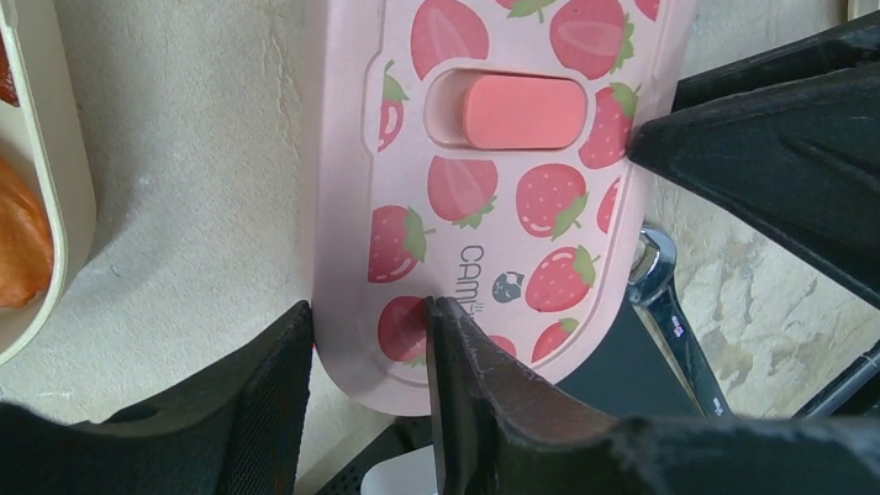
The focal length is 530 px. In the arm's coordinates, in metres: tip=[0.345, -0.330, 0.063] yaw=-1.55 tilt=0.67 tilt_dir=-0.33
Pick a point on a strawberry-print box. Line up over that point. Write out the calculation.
Strawberry-print box: pixel (454, 0)
Where the gripper would land: (378, 305)
Offset right in the picture ≈ 0.015 m
Offset up in the picture ≈ 0.079 m
Picture right, in the arm's axes = (cos(yaw), sin(yaw)) = (cos(-1.55), sin(-1.55)) = (0.021, -1.000)
Picture up, in the arm's axes = (-sin(yaw), cos(yaw)) = (1.000, 0.021)
Move = offset right × picture right + offset up × picture up = 0.015 × (0.021, -1.000) + 0.079 × (1.000, 0.021) = (0.079, -0.013) m
Goal = tip + move = (0.345, -0.330) + (0.079, -0.013) = (0.424, -0.343) m
Length of the move = √(0.079² + (-0.013)²) = 0.080 m
Lined up before moving (within 0.02 m)? 0.080 ≥ 0.02, so no
